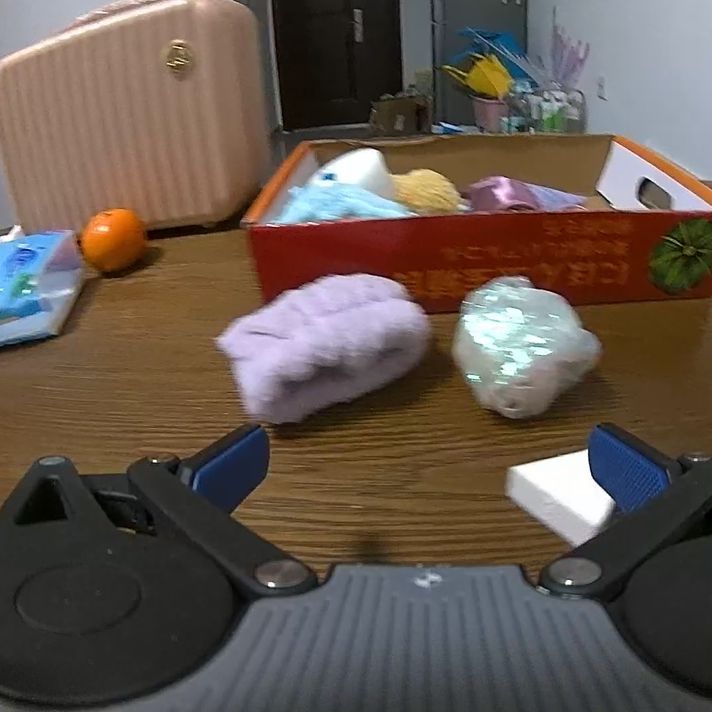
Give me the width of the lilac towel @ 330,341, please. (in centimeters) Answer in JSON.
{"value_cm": 6.2}
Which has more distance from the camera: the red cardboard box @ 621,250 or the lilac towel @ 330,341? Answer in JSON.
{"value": "red cardboard box"}
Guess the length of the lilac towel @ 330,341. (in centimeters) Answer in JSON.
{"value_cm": 9.6}
